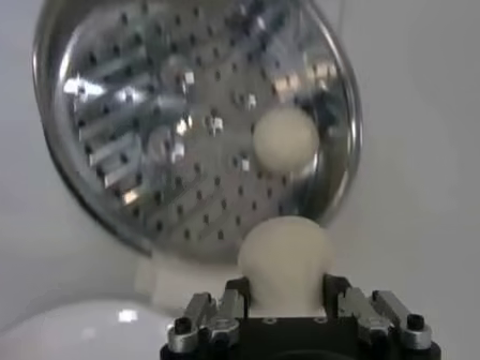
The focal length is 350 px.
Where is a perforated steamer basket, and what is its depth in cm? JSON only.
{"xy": [164, 74], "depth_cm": 35.4}
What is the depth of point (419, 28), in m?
0.62
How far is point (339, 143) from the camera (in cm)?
37.5
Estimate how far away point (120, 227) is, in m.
0.31
